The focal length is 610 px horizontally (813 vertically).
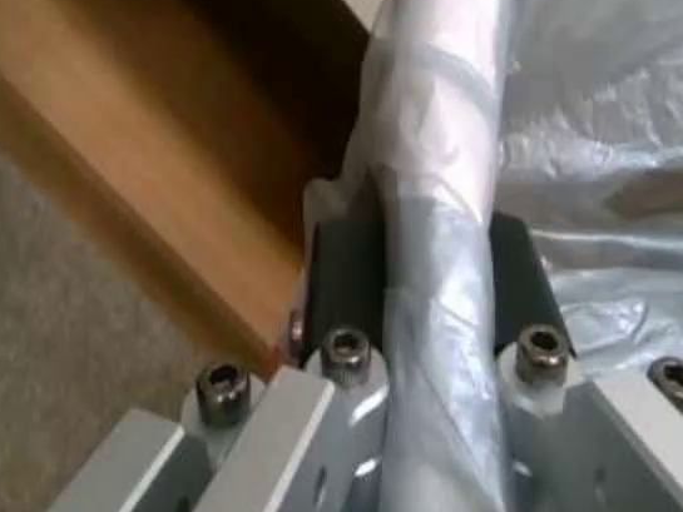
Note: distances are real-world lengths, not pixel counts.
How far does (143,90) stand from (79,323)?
0.15m

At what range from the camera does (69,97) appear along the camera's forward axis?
0.45 meters

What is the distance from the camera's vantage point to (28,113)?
429mm

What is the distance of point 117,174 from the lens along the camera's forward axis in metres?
0.45

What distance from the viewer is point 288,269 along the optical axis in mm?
542

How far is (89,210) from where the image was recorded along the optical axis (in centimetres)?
46.9

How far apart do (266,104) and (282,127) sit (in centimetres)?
2.3

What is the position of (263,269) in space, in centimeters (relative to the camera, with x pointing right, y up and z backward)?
(-6.5, -0.8, -52.2)

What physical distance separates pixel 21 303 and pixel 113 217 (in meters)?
0.08

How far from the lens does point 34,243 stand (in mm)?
461

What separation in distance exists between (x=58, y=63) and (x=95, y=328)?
153 mm

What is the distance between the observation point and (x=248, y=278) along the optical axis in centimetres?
50.8

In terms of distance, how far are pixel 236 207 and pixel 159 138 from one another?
7.7 centimetres

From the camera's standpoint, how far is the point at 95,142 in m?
0.45

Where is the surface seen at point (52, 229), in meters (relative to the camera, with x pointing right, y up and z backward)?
(-0.223, 0.016, -0.473)

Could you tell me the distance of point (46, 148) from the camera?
1.459 ft

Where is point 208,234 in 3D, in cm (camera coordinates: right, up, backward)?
(-10.7, 1.4, -49.5)
